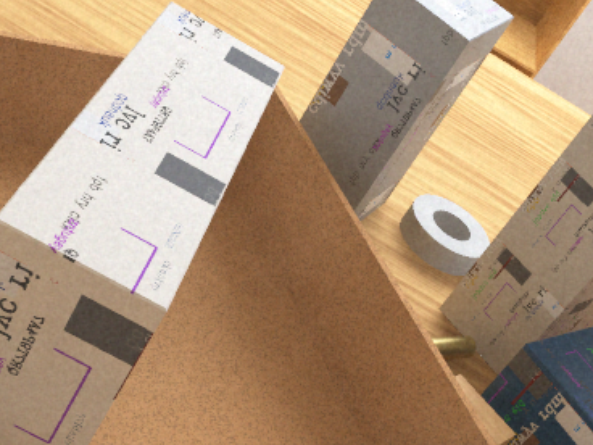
Give me the range from the camera to the box near (400, 79).
66.1 cm, roughly.

What depth would a depth sensor at the camera report for the spot at (124, 389)?
I'd estimate 53.0 cm.

Order the spot at (223, 260) and the spot at (176, 213) by distance to the camera: which is closest?
The nearer one is the spot at (176, 213).

Give me the range from the camera to the spot at (73, 103).
It's roughly 62.9 cm from the lens.

Can you tell how far the spot at (402, 303) is from the camera?
Roughly 57.1 cm from the viewpoint.

How do the spot at (564, 128) and the spot at (123, 355) compare, which is closer to the camera?
The spot at (123, 355).

Find the real distance, not the image one, between the spot at (223, 260) and the box near (400, 79).
~15.4 cm

